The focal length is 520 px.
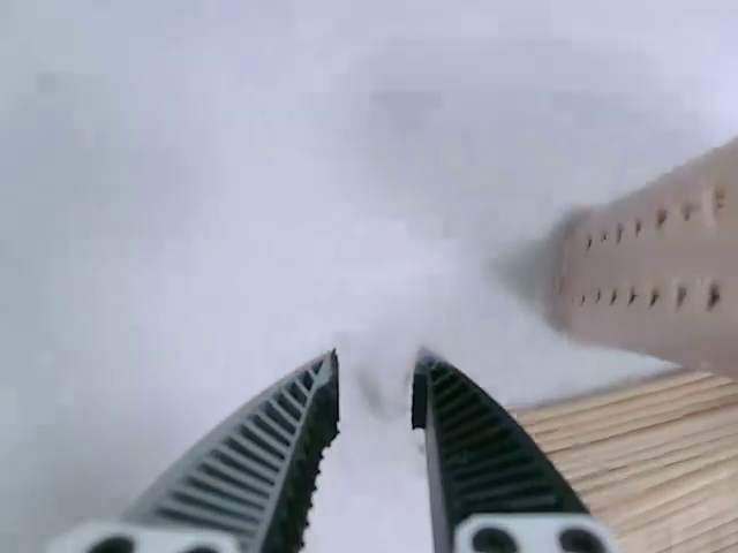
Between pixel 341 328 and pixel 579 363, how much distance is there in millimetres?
125

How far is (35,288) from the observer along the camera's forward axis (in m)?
0.29

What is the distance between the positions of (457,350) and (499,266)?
50 mm

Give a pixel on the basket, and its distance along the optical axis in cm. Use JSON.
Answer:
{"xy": [656, 270], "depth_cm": 16.4}

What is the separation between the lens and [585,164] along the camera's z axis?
0.909 feet

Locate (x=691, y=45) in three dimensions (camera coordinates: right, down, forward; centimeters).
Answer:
(17.3, -12.5, 28.0)

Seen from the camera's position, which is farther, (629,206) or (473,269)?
(473,269)

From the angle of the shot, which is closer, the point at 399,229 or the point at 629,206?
the point at 629,206

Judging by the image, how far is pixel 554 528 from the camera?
75 millimetres

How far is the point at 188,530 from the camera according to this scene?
0.08 metres

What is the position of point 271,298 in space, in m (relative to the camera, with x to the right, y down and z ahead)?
(-0.053, 0.011, 0.280)

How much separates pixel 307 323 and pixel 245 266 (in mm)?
46

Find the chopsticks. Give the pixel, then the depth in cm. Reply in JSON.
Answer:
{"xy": [633, 444], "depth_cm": 26.6}

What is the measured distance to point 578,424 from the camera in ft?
0.88

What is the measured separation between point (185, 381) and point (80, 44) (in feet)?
0.66

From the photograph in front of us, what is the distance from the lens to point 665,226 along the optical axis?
16.1 centimetres

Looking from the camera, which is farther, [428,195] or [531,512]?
[428,195]

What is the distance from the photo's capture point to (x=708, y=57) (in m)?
0.28

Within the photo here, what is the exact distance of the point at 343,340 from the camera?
0.28 meters
